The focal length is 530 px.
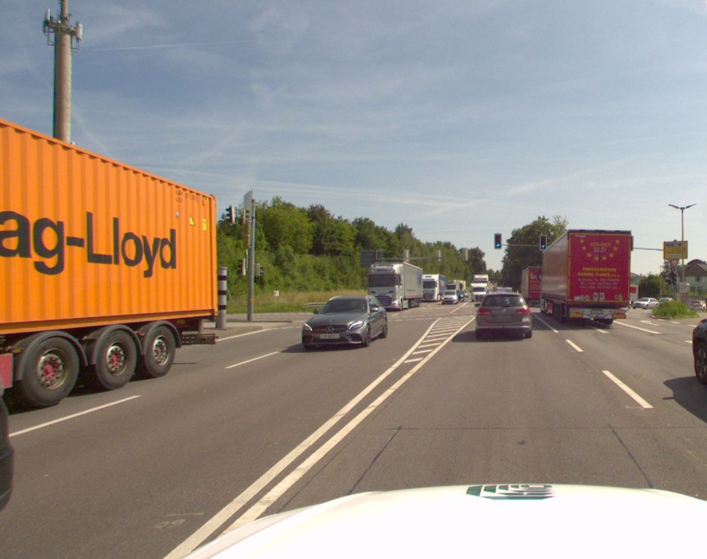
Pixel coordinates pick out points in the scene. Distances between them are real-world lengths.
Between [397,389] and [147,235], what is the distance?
20.3 feet

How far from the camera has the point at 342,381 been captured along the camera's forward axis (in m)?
9.55

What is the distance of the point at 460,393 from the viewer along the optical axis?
24.9 ft

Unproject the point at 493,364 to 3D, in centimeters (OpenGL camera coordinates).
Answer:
(287, -174, -1040)

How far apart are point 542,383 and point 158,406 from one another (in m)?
5.77

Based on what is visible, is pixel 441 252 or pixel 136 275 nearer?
pixel 136 275

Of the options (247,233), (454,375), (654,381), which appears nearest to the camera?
(654,381)

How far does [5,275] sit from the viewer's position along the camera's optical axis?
8.70 m

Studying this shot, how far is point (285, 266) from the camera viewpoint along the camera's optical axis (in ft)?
255

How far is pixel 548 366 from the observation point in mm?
9720

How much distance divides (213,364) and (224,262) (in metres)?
2.60

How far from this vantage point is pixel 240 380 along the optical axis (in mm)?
10706

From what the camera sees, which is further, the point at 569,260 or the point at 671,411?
the point at 569,260

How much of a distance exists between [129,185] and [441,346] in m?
7.78

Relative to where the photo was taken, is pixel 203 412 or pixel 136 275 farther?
pixel 136 275

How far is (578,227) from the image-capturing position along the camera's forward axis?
19.4 metres

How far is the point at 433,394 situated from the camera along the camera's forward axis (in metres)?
7.75

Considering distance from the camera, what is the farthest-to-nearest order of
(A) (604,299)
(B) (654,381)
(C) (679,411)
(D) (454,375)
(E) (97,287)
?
(A) (604,299) → (E) (97,287) → (D) (454,375) → (B) (654,381) → (C) (679,411)

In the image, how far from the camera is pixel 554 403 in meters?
6.56

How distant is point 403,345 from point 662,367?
7574 millimetres

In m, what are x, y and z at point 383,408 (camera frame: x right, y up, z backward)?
(0.44, -1.66, -7.01)

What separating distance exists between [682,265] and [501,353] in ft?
108

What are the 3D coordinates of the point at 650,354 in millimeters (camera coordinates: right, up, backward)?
(6822, -1737, -10851)
